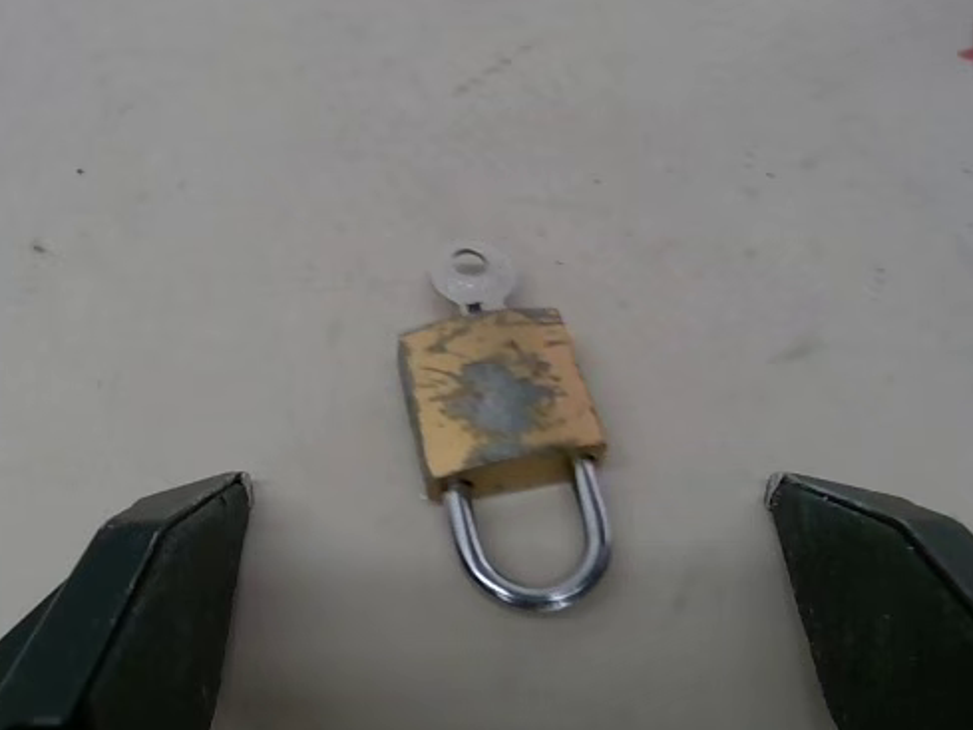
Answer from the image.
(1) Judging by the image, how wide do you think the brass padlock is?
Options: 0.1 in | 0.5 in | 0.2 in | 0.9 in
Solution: 0.9 in
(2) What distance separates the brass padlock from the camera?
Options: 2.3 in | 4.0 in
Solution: 4.0 in
